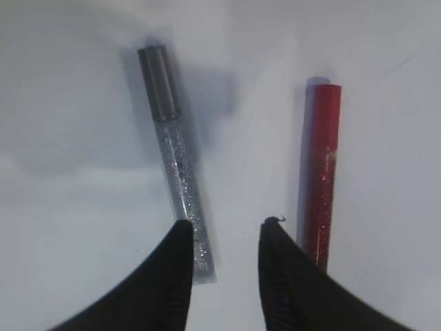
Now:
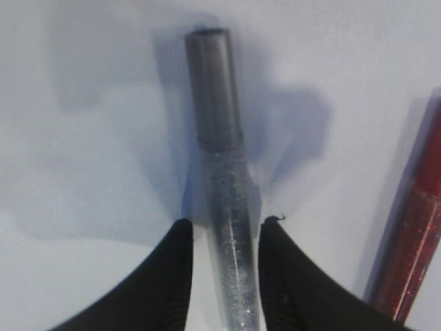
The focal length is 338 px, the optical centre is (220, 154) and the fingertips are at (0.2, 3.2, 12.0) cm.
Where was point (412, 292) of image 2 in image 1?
[325, 228]
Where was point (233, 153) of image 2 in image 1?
[174, 121]
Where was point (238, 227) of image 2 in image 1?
[185, 176]
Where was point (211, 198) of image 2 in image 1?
[164, 156]
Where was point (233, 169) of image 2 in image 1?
[175, 132]
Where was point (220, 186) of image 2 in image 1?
[167, 144]
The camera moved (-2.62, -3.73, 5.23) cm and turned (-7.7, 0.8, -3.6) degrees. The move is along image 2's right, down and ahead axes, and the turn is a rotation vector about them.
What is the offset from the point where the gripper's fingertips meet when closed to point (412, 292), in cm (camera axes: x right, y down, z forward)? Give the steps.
Match in image 1: (325, 228)
Lens distortion: small
Without the rotation = (325, 228) rotated by (7.7, -0.8, 3.6) degrees = (314, 187)
Disparity in y = 187 - 292 = -105 px
Pixels from centre = 187 - 154 = 33 px
Depth = (focal length * move down - pixels from centre * move ahead) / disparity = (338 * (-3.73) - 33 * 5.23) / (-105) = (-1260.74 - 172.59) / (-105) = -1433.33 / (-105) = 13.7 cm
Right of the camera = (x - centre x) * depth / focal length = (412 - 220) * 13.7 / 338 = 7.8 cm
Down from the camera = (y - centre y) * depth / focal length = (292 - 154) * 13.7 / 338 = 5.6 cm
Offset = (right, down, depth) - fingertips = (7.8, 5.6, 13.7) - (0.2, 3.2, 12.0) = (7.6, 2.4, 1.7) cm
Between the fingers? no
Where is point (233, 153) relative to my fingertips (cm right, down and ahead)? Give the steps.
Match in image 1: (174, 121)
Lens distortion: small
Without the rotation = (174, 121) rotated by (7.7, -0.8, 3.6) degrees = (172, 71)
Disparity in y = 71 - 153 = -82 px
Pixels from centre = 71 - 154 = -83 px
Depth = (focal length * move down - pixels from centre * move ahead) / disparity = (338 * (-3.73) - (-83) * 5.23) / (-82) = (-1260.74 - (-434.09)) / (-82) = -826.65 / (-82) = 10.1 cm
Right of the camera = (x - centre x) * depth / focal length = (233 - 220) * 10.1 / 338 = 0.4 cm
Down from the camera = (y - centre y) * depth / focal length = (153 - 154) * 10.1 / 338 = 0.0 cm
Offset = (right, down, depth) - fingertips = (0.4, 0.0, 10.1) - (0.2, 3.2, 12.0) = (0.2, -3.2, -1.9) cm
Between the fingers? no
